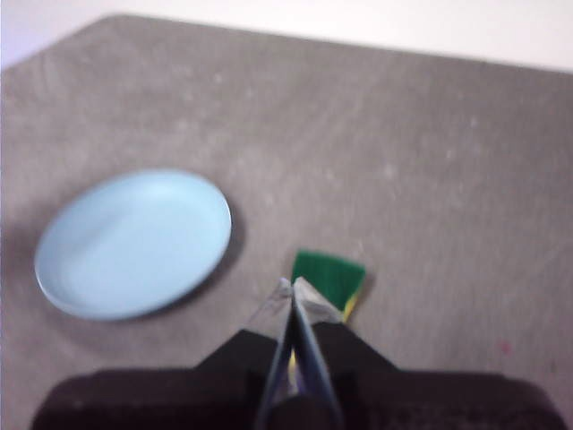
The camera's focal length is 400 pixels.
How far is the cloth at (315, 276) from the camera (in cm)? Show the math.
True span ≈ 6.4 cm
Opposite edges: (293, 267), (357, 294)
Span in pixels = sqrt((357 - 293)^2 + (294 - 267)^2) = 69 px
Depth = focal length * true span / span in pixels = 400 * 6.4 / 69 = 37.1 cm
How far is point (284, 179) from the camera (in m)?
0.51
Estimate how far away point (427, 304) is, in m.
0.38
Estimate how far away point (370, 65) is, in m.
0.70
